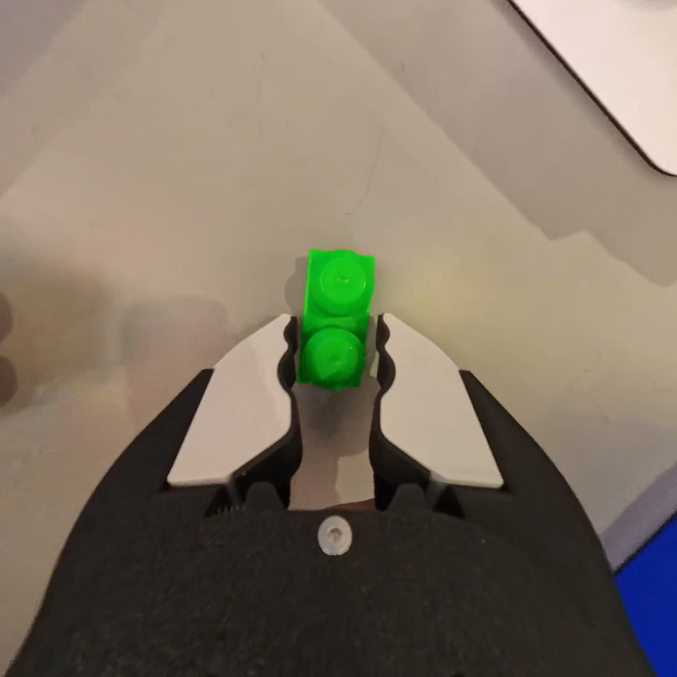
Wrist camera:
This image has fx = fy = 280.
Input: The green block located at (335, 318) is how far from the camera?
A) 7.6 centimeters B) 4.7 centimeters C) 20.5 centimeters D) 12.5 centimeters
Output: D)
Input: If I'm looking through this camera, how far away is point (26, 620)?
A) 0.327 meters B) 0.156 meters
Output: B)
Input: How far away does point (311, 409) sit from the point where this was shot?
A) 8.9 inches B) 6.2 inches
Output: B)
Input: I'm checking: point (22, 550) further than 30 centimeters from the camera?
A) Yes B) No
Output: B)
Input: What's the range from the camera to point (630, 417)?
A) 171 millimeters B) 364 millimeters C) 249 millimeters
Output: A)
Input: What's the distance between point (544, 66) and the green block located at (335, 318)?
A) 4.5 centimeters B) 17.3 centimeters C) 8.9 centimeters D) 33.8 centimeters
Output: B)
